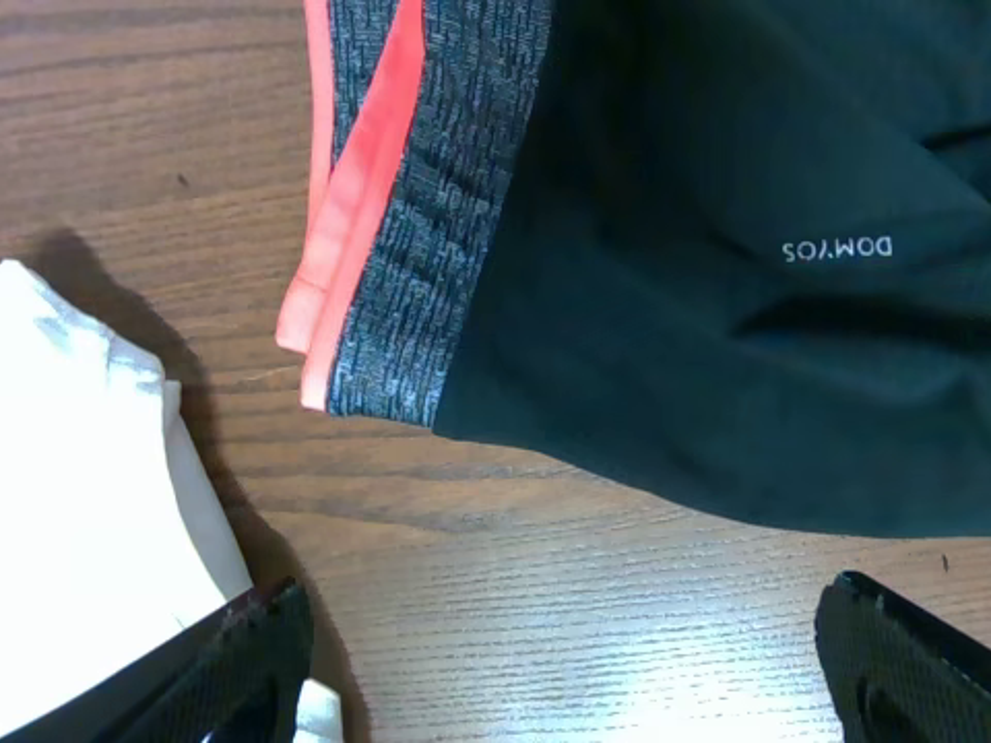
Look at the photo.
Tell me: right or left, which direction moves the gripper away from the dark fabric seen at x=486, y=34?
right
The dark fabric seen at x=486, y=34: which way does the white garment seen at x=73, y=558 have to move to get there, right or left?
right
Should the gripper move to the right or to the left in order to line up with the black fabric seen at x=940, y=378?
right
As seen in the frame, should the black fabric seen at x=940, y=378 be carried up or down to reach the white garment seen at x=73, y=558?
down
